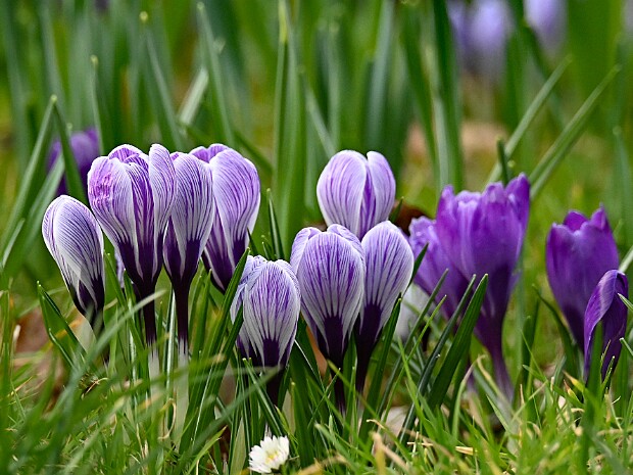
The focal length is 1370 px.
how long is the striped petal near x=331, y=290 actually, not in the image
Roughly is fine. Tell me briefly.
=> Estimated 44 mm.
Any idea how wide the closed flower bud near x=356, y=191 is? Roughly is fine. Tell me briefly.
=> Around 28 mm across.
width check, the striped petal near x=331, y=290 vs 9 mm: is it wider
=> yes
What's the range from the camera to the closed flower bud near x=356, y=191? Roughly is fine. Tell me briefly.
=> Depth: 490 mm.
